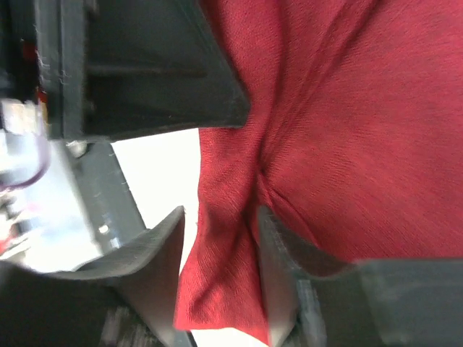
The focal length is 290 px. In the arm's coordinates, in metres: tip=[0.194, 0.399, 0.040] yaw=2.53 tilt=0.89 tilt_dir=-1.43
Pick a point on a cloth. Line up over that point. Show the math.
Cloth: pixel (348, 146)
Going straight down, the gripper lands at: (229, 209)
Error right in the image ≈ 0.054 m
Error up in the image ≈ 0.037 m
Image right, in the arm's axes = (cos(yaw), sin(yaw)) = (cos(2.53), sin(2.53)) = (-0.819, 0.574)
Image up, in the arm's axes = (-sin(yaw), cos(yaw)) = (-0.574, -0.819)
Move = error right · image right + error up · image up = 0.054 · (-0.819, 0.574) + 0.037 · (-0.574, -0.819) = (-0.065, 0.001) m
Goal = tip + move = (0.194, 0.399) + (-0.065, 0.001) = (0.129, 0.400) m
Distance to move = √((-0.065)² + 0.001²) = 0.065 m
Lined up already (within 0.02 m)? 0.065 ≥ 0.02, so no
